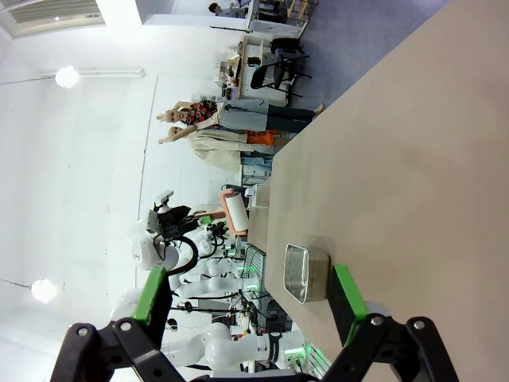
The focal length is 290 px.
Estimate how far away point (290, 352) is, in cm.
100.5
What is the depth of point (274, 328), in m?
2.190
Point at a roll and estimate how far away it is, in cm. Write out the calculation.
Pixel: (234, 199)
Edges: (232, 194), (243, 230)
Size in the image = sqrt((243 - 232)**2 + (230 - 194)**2) = 38 px
Actual size ~ 10.3 cm
Depth = focal length * actual size / size in the image = 290 * 10.3 / 38 = 78.6 cm
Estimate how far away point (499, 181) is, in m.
0.219
